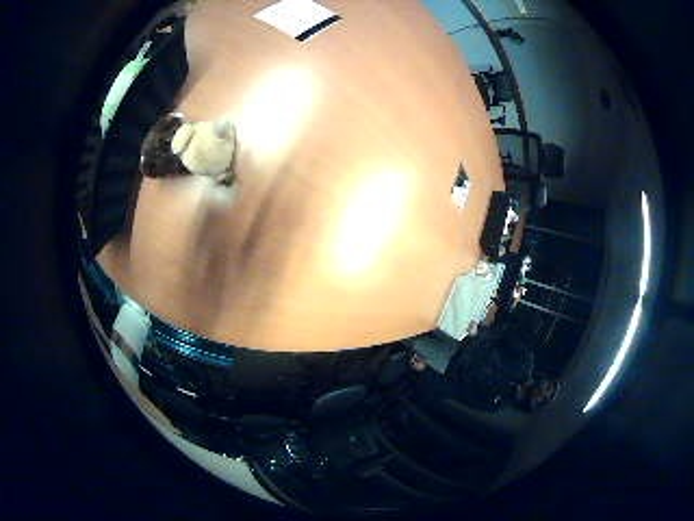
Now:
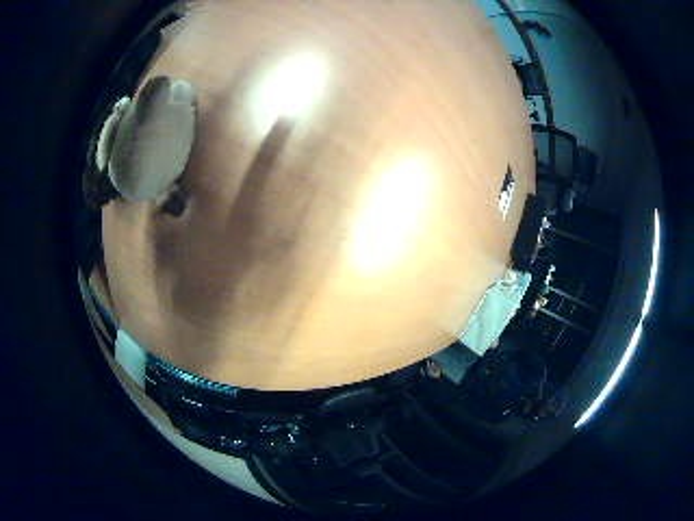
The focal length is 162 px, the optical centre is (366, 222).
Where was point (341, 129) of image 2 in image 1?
[317, 146]
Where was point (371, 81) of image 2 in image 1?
[335, 116]
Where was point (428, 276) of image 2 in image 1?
[386, 249]
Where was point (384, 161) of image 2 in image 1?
[344, 164]
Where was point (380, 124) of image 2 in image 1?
[340, 142]
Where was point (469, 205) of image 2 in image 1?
[417, 196]
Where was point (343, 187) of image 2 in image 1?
[318, 179]
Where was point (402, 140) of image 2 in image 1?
[355, 151]
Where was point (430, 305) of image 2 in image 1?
[393, 277]
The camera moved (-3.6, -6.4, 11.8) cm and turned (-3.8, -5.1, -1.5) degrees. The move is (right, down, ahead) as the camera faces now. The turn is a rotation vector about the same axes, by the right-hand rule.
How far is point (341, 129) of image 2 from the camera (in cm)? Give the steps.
Match in image 1: (317, 146)
Lens distortion: too large to triangulate
Depth ≈ 15.1 cm
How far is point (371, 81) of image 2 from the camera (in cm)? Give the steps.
Match in image 1: (335, 116)
Lens distortion: too large to triangulate
Depth ≈ 14.8 cm
